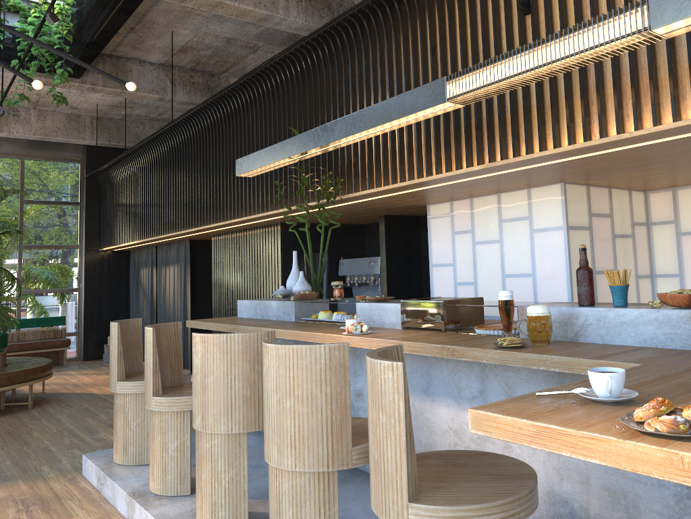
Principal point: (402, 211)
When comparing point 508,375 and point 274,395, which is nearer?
point 274,395

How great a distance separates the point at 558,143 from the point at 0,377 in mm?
6453

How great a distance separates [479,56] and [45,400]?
681 cm

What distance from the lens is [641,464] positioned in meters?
1.11

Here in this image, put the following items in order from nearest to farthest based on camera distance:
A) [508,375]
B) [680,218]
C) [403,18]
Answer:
[508,375]
[403,18]
[680,218]

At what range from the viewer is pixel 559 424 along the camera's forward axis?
127 cm

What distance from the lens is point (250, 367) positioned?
2.97m

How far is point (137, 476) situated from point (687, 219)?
464cm

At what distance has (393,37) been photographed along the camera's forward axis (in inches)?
184

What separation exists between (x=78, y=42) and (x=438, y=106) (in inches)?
201

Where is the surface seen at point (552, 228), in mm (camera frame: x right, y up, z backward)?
(1176, -135, -4708)

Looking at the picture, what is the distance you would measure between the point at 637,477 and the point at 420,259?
4614mm

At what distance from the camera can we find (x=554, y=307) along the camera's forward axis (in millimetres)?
2728

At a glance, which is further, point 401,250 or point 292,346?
point 401,250

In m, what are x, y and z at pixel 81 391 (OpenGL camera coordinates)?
(-4.21, -2.37, -7.88)

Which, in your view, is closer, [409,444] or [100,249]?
[409,444]

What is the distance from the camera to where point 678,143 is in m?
3.30

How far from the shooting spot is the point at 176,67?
28.2 ft

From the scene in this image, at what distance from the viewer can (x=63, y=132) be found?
10611 mm

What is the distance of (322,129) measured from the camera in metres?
4.32

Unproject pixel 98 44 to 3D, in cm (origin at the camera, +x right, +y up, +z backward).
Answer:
(-340, 186, -669)

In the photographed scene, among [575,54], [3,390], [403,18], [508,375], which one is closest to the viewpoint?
[575,54]

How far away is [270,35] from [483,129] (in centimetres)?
457
